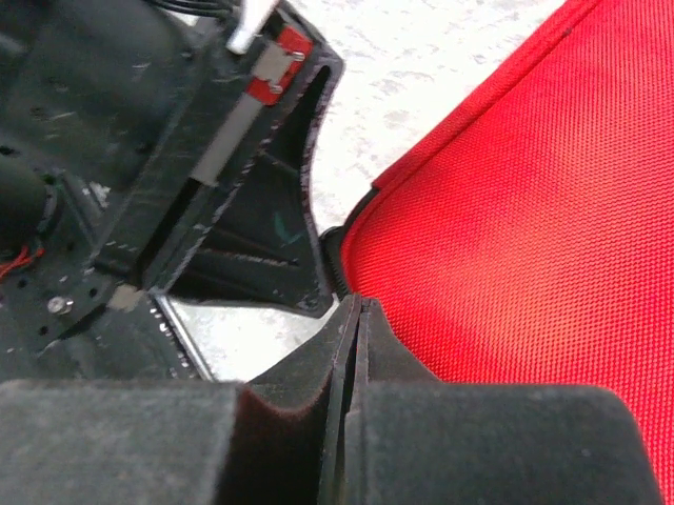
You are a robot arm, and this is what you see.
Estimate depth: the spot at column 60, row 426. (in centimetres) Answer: 3.3 centimetres.
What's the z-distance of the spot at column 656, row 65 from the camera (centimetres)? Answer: 16.5 centimetres.
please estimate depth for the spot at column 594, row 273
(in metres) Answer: 0.149 metres.
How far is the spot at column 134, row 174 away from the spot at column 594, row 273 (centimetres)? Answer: 14.9 centimetres.
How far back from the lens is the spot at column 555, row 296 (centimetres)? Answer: 15.1 centimetres.
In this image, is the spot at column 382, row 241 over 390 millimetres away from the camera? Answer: No.
